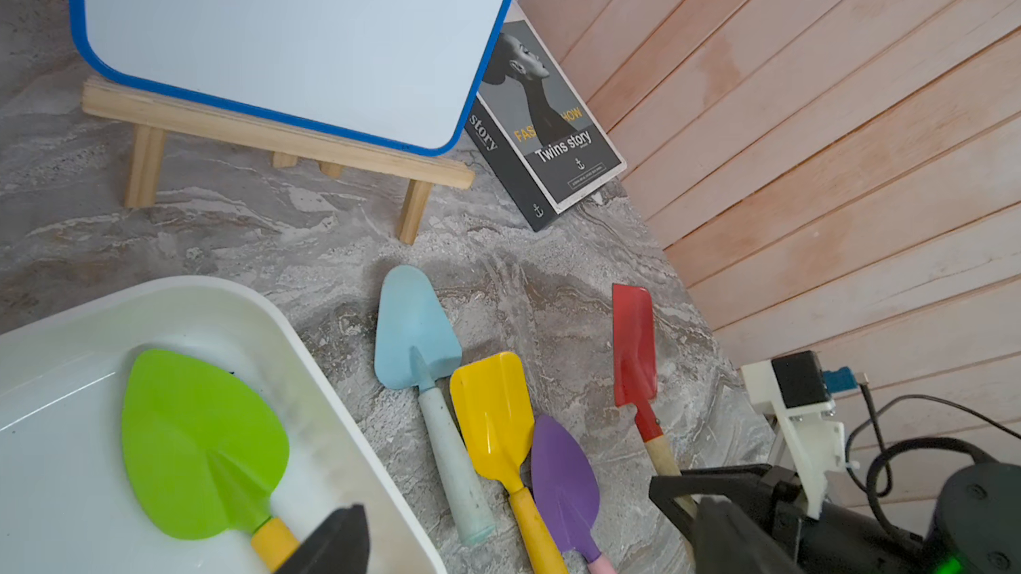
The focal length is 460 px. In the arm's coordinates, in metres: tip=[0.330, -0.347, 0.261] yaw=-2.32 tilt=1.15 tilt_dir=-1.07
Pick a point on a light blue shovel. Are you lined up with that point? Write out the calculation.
Light blue shovel: pixel (419, 350)
Going straight down, the gripper lands at: (292, 560)
Error right in the picture ≈ 0.057 m
Error up in the picture ≈ 0.132 m
Picture right, in the arm's axes = (cos(yaw), sin(yaw)) = (cos(-2.32), sin(-2.32)) = (-0.681, -0.732)
Picture up, in the arm's axes = (-sin(yaw), cos(yaw)) = (0.732, -0.681)
Move = error right × picture right + error up × picture up = 0.057 × (-0.681, -0.732) + 0.132 × (0.732, -0.681) = (0.058, -0.132) m
Goal = tip + move = (0.330, -0.347) + (0.058, -0.132) = (0.388, -0.479) m
Length of the move = √(0.058² + (-0.132)²) = 0.144 m
Lined up (within 0.02 m)? 0.144 ≥ 0.02, so no
